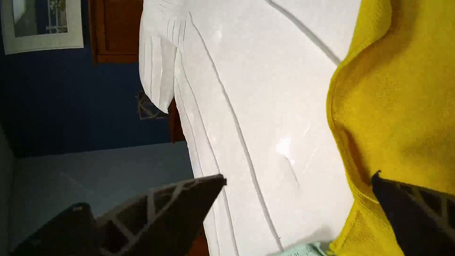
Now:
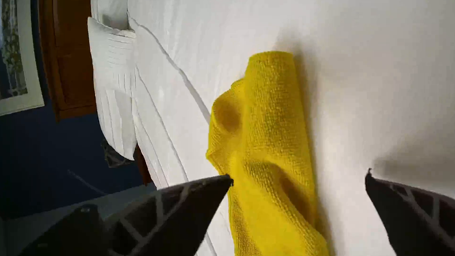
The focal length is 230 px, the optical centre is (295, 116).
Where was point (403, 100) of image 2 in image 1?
out of view
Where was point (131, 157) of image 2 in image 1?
[165, 110]
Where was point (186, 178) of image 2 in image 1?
[237, 127]
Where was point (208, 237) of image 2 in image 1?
[256, 189]
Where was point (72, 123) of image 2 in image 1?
[110, 69]
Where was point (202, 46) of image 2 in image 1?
out of view
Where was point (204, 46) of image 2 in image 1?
out of view
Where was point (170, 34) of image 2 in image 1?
out of view
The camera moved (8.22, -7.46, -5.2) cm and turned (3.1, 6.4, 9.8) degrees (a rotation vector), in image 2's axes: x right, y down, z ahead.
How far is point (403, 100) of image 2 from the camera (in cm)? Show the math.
Match in image 1: out of view, so can't triangulate
Estimated depth ≈ 10.9 cm
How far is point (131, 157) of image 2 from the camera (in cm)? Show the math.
Match in image 1: (165, 110)
Lens distortion: too large to triangulate
Estimated depth ≈ 138.6 cm
